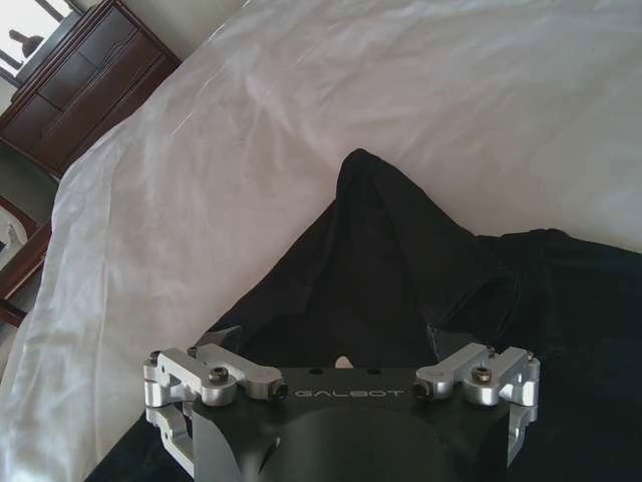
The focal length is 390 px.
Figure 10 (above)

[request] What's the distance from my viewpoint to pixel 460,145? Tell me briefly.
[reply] Looking through the camera, pixel 460,145 is about 14.4 inches away.
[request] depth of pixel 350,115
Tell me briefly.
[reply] In camera coordinates, pixel 350,115 has a depth of 19.2 inches.
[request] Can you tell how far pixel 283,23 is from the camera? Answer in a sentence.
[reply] From the viewpoint of this photo, pixel 283,23 is 31.5 inches away.
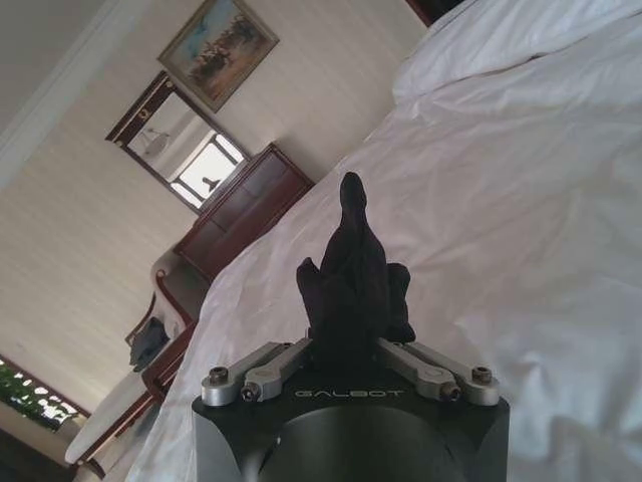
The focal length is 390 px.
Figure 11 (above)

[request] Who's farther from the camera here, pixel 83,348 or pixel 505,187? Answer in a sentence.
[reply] Between pixel 83,348 and pixel 505,187, the one lying at greater depth is pixel 83,348.
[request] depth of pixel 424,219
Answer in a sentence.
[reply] Seen from the camera, pixel 424,219 lies at a depth of 21.7 inches.
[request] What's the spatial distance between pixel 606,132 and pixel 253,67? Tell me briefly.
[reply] Pixel 606,132 and pixel 253,67 sit about 128.0 inches from each other.
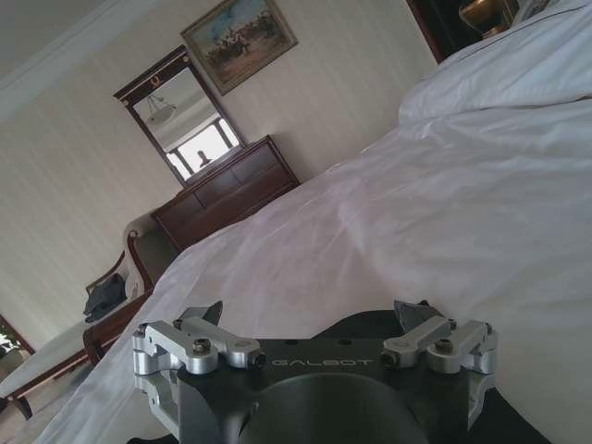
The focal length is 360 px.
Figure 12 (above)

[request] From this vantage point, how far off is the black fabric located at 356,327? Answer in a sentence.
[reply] Relative to the camera, the black fabric located at 356,327 sits at a depth of 13.3 inches.
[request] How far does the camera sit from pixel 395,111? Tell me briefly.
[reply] The distance between the lens and pixel 395,111 is 126.6 inches.
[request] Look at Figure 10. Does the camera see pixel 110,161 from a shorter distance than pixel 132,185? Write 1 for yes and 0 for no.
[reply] 0
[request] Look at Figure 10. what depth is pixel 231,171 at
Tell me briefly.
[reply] The depth of pixel 231,171 is 23.5 inches.
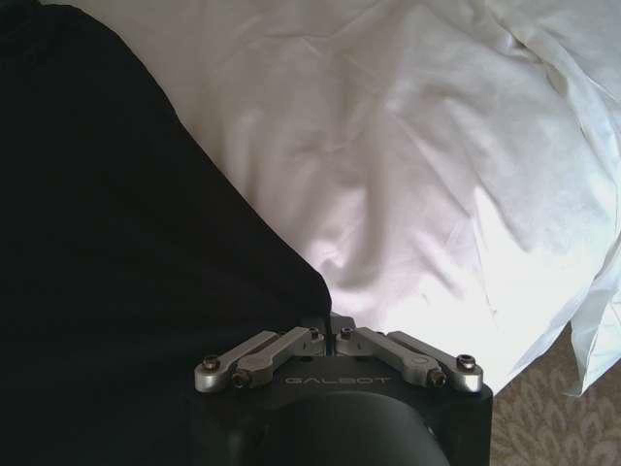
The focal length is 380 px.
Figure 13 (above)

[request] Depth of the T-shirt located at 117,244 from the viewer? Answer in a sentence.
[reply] The distance between the lens and the T-shirt located at 117,244 is 10.9 inches.
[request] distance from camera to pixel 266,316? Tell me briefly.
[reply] The camera sees pixel 266,316 at a depth of 10.6 inches.
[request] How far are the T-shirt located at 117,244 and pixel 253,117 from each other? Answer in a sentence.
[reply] Taking depth into account, the T-shirt located at 117,244 and pixel 253,117 are 5.9 inches apart.
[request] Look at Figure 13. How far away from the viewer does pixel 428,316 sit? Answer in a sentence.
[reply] From where the picture was taken, pixel 428,316 is about 10.8 inches away.
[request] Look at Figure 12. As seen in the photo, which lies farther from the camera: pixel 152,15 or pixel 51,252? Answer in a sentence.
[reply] In terms of distance to the camera, between pixel 152,15 and pixel 51,252 the larger belongs to pixel 51,252.
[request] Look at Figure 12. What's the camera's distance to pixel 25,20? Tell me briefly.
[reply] The camera sees pixel 25,20 at a depth of 101.4 inches.
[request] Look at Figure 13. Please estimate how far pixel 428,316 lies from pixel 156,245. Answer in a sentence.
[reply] The actual distance between pixel 428,316 and pixel 156,245 is close to 8.0 inches.
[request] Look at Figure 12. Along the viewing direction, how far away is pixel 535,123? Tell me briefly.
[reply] Pixel 535,123 sits 22.0 inches from the camera.
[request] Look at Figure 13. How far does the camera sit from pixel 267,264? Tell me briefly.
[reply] Pixel 267,264 appears at a camera distance of 10.8 inches.
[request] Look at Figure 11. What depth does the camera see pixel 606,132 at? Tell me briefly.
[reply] The depth at pixel 606,132 is 15.2 inches.
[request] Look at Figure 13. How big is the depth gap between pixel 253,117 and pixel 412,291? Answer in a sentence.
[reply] How much farther pixel 253,117 is than pixel 412,291 from the camera: 2.3 inches.
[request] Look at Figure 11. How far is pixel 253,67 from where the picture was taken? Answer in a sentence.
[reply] The estimated depth of pixel 253,67 from the camera is 127.1 inches.
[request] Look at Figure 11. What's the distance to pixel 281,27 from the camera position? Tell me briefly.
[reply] The image puts pixel 281,27 at a depth of 124.8 inches.
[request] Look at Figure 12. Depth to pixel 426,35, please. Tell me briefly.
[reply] The distance between the lens and pixel 426,35 is 118.2 inches.
